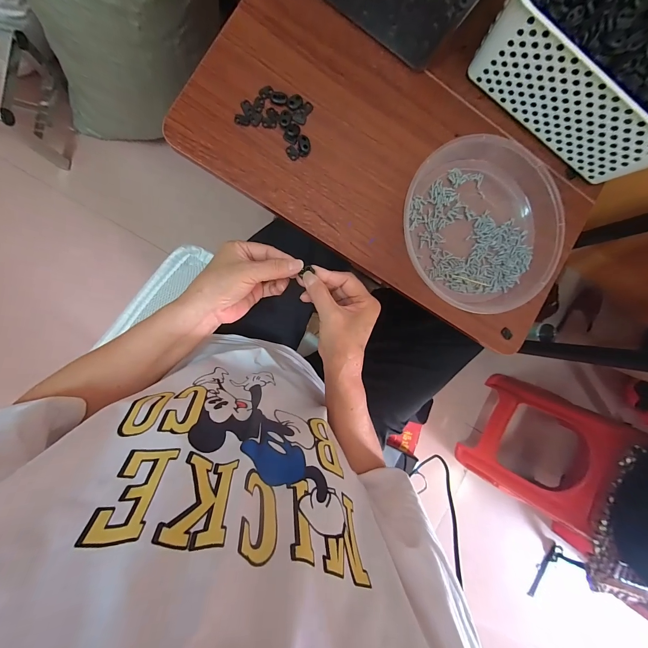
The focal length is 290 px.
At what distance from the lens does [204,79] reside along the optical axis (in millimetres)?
364

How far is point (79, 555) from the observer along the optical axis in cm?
14.3

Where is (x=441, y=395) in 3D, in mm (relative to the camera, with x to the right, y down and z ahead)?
(457, 277, 1135)

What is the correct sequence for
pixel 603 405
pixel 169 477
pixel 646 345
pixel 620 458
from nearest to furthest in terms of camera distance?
pixel 169 477 < pixel 646 345 < pixel 620 458 < pixel 603 405

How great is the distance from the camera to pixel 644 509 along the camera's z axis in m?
0.569

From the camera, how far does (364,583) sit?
200 millimetres

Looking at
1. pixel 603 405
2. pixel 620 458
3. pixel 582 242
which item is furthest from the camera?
pixel 603 405

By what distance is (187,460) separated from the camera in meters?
0.198

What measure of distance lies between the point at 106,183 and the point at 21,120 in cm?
19.8

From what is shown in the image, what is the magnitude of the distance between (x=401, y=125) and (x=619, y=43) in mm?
277

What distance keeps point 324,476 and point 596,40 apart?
23.67 inches

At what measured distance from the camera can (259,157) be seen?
0.382m

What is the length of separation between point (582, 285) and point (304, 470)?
1343 millimetres

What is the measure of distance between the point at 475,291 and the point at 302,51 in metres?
0.407

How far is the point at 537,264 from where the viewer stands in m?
0.430

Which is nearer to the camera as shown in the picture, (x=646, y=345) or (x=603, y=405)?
(x=646, y=345)

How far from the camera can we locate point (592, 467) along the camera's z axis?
65.6 cm

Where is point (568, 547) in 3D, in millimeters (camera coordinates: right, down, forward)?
(874, 798, 1043)

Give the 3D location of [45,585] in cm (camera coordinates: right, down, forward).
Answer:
(-12.4, 11.6, 13.0)

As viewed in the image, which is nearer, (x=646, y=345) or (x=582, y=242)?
(x=646, y=345)

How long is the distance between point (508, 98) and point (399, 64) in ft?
0.532

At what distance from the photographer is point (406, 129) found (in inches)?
16.05

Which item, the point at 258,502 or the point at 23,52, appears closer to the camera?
the point at 258,502
